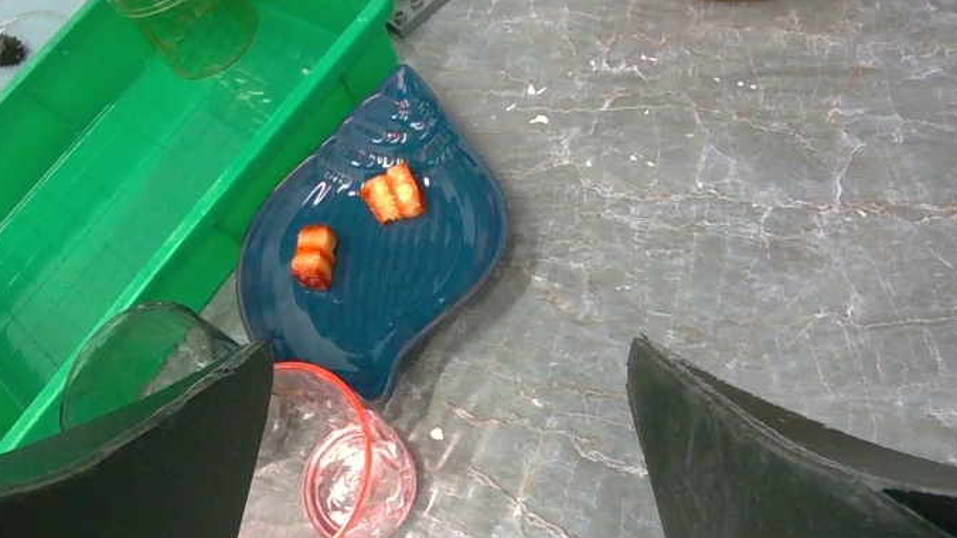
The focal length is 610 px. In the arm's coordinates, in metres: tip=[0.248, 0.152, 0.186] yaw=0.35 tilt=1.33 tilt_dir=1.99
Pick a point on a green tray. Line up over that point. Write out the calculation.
Green tray: at (74, 217)
Spot straight below the gripper: (544, 464)
Gap right in the picture ≈ -0.347 m
Gap up in the picture ≈ 0.196 m
Picture right, in the arm's axes = (cos(yaw), sin(yaw)) = (cos(0.35), sin(0.35)) = (0.939, 0.343)
Picture up, in the arm's axes = (-sin(yaw), cos(yaw)) = (-0.343, 0.939)
Move = gap right · picture right + gap up · picture up = -0.347 · (0.939, 0.343) + 0.196 · (-0.343, 0.939) = (-0.393, 0.065) m
New position = tip + move = (0.248, 0.152) + (-0.393, 0.065) = (-0.145, 0.217) m
Distance to move = √((-0.393)² + 0.065²) = 0.398 m
Lined up already (within 0.02 m)? 0.398 ≥ 0.02, so no
